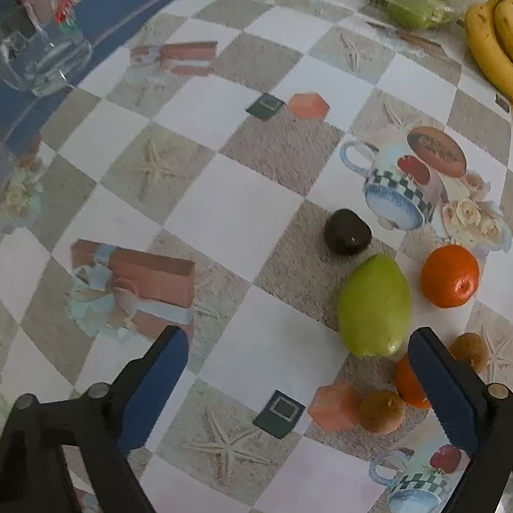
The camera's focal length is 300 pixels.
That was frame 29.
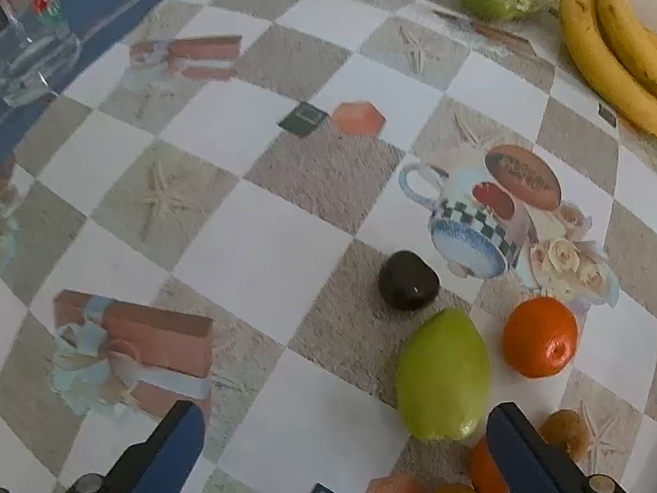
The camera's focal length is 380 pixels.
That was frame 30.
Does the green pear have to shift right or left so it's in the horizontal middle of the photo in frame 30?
left
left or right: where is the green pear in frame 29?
right
